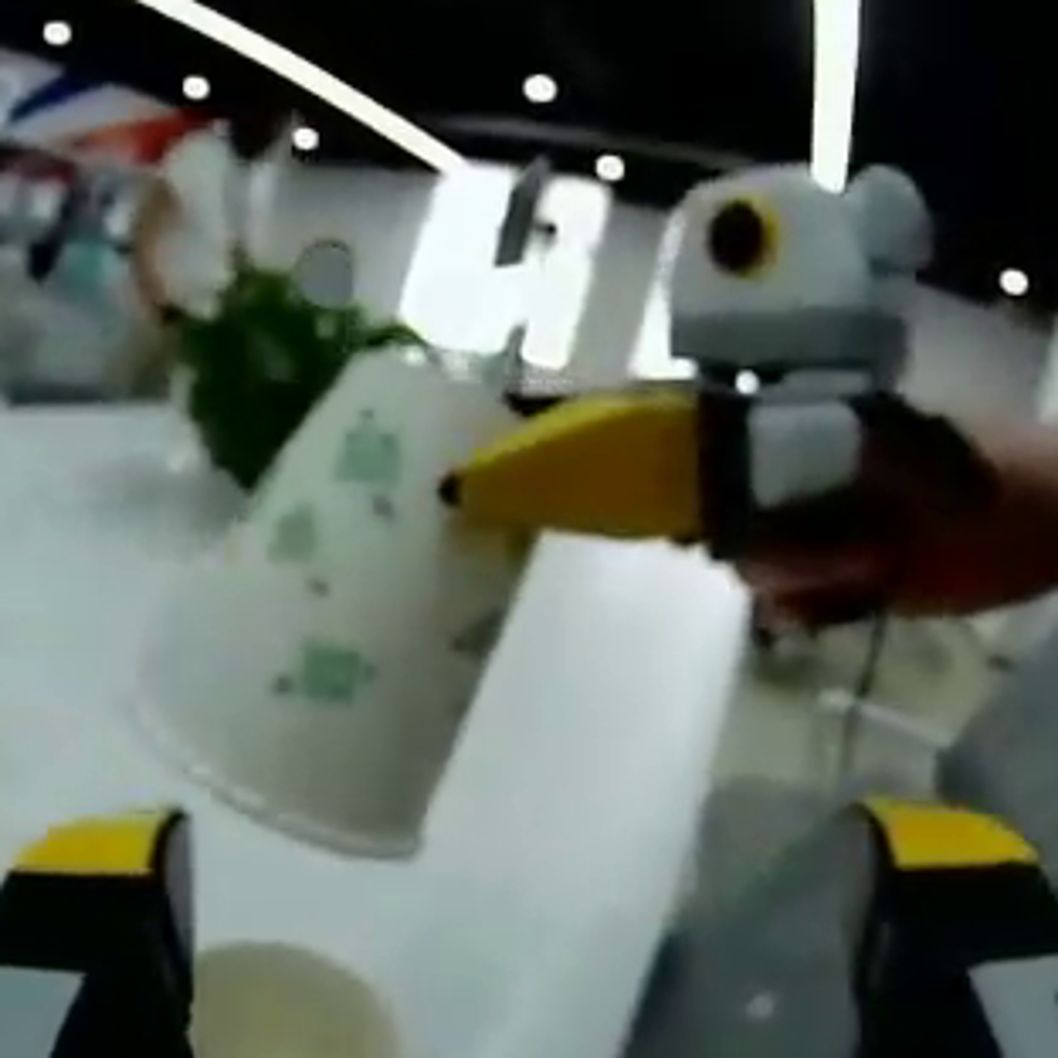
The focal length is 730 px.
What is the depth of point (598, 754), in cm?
54.8
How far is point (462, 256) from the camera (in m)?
5.85
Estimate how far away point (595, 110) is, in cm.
455.6
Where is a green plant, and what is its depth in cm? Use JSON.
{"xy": [266, 354], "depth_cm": 73.2}
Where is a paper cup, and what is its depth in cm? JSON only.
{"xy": [310, 666], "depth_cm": 11.1}
